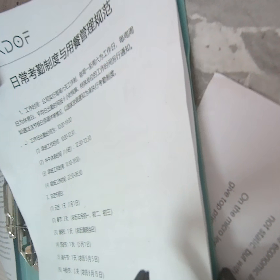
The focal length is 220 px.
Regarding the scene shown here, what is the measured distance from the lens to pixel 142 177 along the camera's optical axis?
128 mm

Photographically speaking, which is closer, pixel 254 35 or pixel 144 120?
pixel 254 35

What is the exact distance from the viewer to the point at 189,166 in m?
0.10

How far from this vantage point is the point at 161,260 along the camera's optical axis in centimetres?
11.6

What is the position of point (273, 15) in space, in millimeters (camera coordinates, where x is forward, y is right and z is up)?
(76, 49, 43)

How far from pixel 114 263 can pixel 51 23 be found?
175mm

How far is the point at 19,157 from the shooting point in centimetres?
24.2

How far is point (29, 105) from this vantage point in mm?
216

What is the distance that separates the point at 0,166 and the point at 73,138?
128mm

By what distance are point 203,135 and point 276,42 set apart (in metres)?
0.04

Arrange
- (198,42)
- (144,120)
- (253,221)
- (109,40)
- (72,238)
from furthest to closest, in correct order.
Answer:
(72,238) → (109,40) → (144,120) → (198,42) → (253,221)

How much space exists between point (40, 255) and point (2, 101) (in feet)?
0.46

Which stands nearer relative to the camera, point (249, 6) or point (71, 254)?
point (249, 6)

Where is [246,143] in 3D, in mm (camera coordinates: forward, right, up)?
(82, 43, -1)

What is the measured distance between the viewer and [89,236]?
6.67 inches

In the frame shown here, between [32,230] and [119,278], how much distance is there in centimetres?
13.6

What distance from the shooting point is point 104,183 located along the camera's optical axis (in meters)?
0.15

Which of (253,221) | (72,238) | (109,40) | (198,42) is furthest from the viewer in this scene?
(72,238)

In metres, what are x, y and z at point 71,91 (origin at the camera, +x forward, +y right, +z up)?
(0.182, -0.049, 0.033)

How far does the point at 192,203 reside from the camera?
101mm

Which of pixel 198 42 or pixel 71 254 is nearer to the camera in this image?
pixel 198 42

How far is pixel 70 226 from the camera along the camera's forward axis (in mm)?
189

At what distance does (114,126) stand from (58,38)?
0.299 feet
